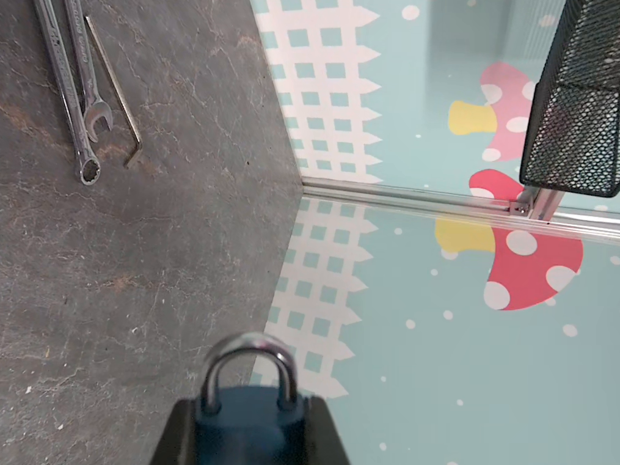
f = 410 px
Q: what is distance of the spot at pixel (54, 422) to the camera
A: Looks like 30.2 centimeters.
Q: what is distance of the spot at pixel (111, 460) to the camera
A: Looks like 37.9 centimeters.
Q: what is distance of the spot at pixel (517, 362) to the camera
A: Looks like 73.0 centimeters.
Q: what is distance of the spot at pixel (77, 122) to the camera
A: Looks like 26.4 centimeters.
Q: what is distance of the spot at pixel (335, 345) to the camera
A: Looks like 77.9 centimeters.
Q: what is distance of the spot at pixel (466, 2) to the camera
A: Looks like 51.6 centimeters.
